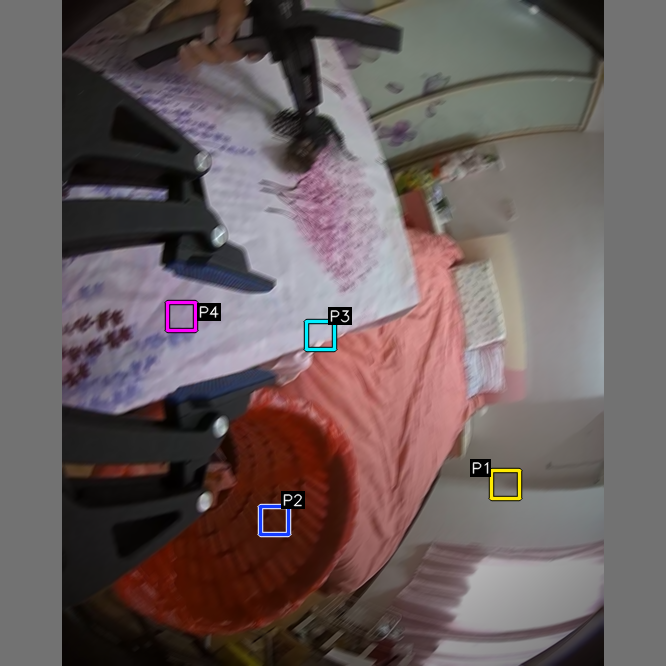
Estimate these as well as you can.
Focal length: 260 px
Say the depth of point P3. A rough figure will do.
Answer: Approx. 23 cm.
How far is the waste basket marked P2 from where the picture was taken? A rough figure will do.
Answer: Approx. 28 cm.
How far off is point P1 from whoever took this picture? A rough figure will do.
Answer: Approx. 201 cm.
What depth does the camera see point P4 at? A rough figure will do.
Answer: Approx. 13 cm.
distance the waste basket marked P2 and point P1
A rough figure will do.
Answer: Approx. 302 cm.
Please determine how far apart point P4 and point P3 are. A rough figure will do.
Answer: Approx. 12 cm.
